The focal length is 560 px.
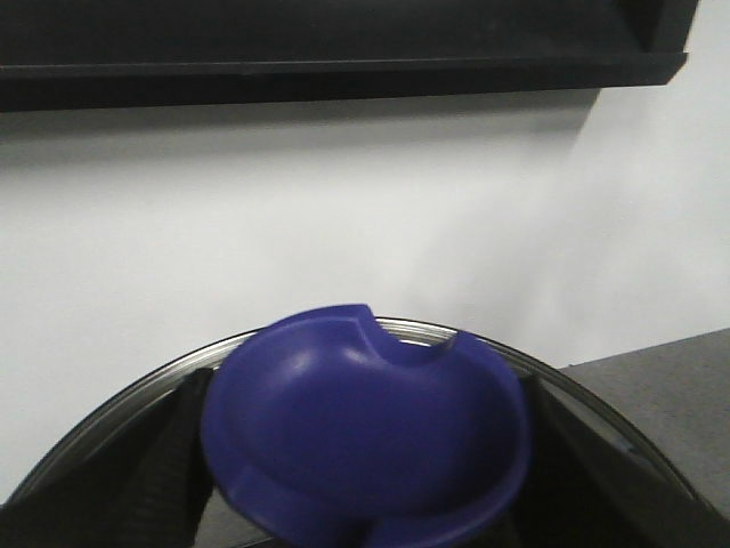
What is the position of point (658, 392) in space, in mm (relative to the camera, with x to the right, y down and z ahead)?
(300, 144, 581)

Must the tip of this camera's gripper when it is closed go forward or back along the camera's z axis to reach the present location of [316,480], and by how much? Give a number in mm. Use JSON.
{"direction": "back", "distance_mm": 18}

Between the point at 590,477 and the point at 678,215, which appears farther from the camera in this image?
the point at 678,215

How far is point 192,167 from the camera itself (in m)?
0.386

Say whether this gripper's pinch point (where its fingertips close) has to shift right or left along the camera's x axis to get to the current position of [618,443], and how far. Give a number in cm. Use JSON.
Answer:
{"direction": "right", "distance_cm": 3.9}

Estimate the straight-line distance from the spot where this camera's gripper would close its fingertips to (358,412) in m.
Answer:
0.006

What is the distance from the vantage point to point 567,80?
397 mm

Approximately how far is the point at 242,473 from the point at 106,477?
0.070 ft

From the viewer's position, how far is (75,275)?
0.386 meters

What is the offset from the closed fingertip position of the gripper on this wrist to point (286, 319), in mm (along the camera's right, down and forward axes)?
(-16, -19, 3)

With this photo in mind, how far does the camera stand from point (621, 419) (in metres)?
0.178

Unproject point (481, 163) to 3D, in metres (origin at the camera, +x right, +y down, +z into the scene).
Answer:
(0.097, -0.073, 0.468)

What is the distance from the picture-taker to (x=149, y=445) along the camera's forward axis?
0.087 metres

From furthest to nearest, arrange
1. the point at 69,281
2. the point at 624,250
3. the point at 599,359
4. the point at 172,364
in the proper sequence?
the point at 599,359, the point at 624,250, the point at 69,281, the point at 172,364

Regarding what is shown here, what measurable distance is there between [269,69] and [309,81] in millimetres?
25

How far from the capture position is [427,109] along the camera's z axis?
0.432 m

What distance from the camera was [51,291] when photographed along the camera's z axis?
384mm

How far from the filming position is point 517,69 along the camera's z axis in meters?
0.373

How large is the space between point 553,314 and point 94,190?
43.2 cm

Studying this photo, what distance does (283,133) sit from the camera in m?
0.399

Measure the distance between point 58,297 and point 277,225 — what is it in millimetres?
156

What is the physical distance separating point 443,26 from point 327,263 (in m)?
0.196

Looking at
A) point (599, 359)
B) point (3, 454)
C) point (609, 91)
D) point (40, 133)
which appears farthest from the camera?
point (599, 359)

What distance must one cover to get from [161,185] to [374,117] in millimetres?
160

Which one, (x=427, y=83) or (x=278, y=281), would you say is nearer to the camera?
(x=427, y=83)

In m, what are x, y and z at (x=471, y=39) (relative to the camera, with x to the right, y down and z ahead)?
(0.069, -0.137, 0.366)

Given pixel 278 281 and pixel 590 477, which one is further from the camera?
pixel 278 281
